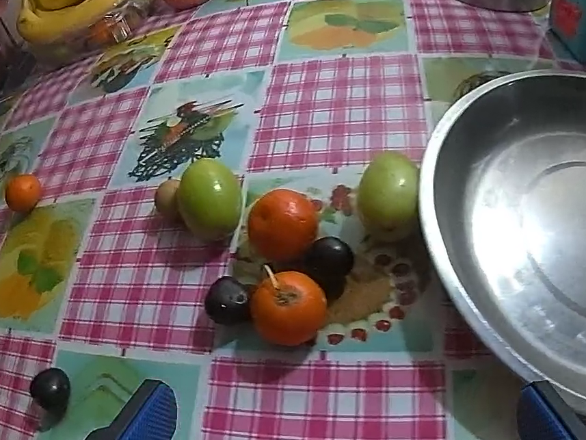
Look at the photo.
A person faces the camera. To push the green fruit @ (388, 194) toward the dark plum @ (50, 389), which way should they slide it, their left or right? right
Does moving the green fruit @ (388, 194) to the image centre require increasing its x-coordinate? no
